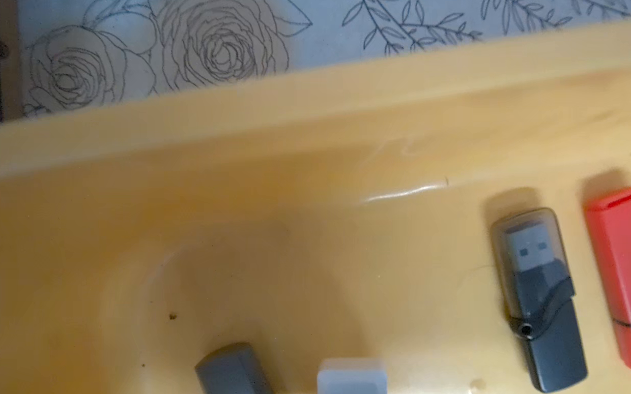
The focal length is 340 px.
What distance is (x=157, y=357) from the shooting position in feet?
0.33

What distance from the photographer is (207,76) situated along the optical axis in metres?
0.10

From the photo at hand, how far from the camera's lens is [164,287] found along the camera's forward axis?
10.2 centimetres

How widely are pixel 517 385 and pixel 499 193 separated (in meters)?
0.06

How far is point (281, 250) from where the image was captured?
0.330 ft

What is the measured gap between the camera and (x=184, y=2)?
10.4 cm

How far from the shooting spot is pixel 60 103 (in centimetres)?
10.5

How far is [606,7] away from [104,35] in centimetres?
14.6

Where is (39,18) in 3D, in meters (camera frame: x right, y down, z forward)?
(-0.074, -0.044, 0.104)

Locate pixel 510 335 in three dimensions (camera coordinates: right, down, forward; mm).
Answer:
(61, 41, 99)

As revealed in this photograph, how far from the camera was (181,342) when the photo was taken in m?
0.10

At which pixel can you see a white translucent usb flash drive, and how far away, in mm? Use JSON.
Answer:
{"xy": [351, 391], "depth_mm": 82}

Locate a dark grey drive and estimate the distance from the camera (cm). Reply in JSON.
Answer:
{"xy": [542, 306], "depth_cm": 9.6}

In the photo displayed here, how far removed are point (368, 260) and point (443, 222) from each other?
0.081 ft

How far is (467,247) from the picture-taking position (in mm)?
98

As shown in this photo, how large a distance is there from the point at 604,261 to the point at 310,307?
3.57 inches

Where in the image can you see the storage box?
(66, 223)
